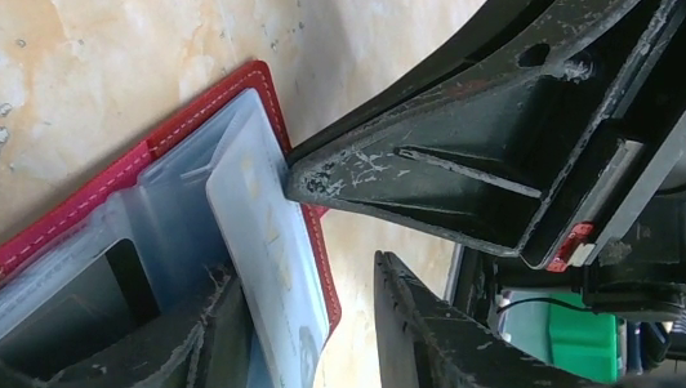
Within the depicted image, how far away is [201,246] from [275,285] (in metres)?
0.026

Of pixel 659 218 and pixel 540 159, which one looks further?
pixel 659 218

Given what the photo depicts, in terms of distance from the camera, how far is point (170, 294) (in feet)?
0.415

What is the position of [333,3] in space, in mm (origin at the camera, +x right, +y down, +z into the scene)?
(-4, -75, 219)

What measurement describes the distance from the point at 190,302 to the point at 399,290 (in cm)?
4.1

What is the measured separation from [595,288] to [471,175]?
24.0 cm

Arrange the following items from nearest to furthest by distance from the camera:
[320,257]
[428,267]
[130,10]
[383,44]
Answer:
[130,10]
[320,257]
[383,44]
[428,267]

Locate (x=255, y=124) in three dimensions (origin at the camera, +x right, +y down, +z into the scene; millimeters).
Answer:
(-24, -19, 154)

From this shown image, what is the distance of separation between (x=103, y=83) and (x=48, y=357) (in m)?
0.058

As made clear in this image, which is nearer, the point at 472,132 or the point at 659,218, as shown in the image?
the point at 472,132

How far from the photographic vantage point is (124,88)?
0.124 metres

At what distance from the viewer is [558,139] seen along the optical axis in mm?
173

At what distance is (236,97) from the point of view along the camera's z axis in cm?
15.6

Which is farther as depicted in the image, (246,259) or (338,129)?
(338,129)

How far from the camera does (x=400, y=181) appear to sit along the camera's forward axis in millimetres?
176

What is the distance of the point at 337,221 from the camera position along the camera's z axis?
0.728 ft

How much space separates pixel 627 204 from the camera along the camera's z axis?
0.567 feet

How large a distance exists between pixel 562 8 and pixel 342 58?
0.091m

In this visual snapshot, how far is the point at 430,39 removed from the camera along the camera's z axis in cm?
33.2

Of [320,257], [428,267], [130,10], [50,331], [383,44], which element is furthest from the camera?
[428,267]

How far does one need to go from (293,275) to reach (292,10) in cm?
9.0

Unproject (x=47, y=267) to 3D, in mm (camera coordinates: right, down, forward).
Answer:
(-55, 14, 99)

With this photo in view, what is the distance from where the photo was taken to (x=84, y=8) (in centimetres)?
11.3
